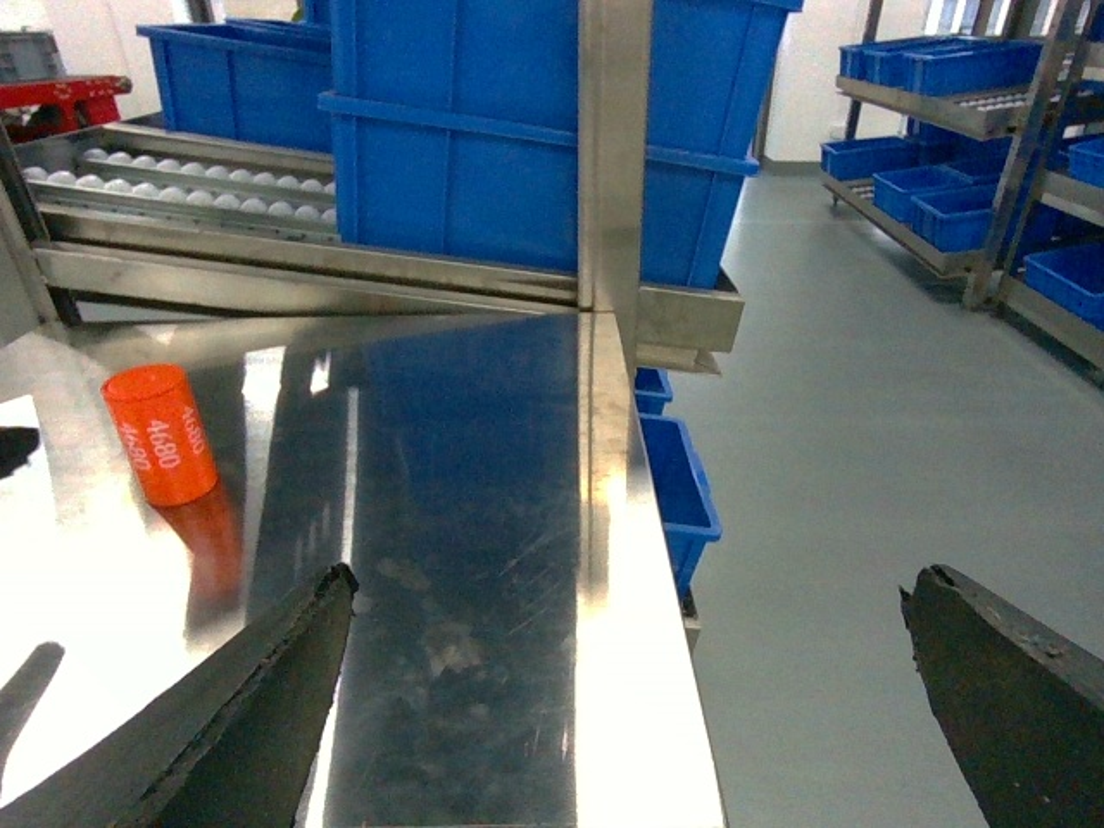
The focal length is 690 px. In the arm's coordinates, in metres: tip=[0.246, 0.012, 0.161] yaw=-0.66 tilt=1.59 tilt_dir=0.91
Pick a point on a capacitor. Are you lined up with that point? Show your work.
Capacitor: pixel (161, 437)
Spot straight below the gripper: below the image
Gap right in the image ≈ -0.267 m
Gap up in the image ≈ 0.295 m
Image right, in the arm's axes = (cos(yaw), sin(yaw)) = (cos(-0.66), sin(-0.66)) = (0.790, -0.613)
Image up, in the arm's axes = (-sin(yaw), cos(yaw)) = (0.613, 0.790)
Move = gap right · image right + gap up · image up = -0.267 · (0.790, -0.613) + 0.295 · (0.613, 0.790) = (-0.030, 0.397) m
Goal = tip + move = (0.246, 0.012) + (-0.030, 0.397) = (0.216, 0.409) m
Length of the move = √((-0.030)² + 0.397²) = 0.398 m
Lined up (within 0.02 m)? 0.398 ≥ 0.02, so no
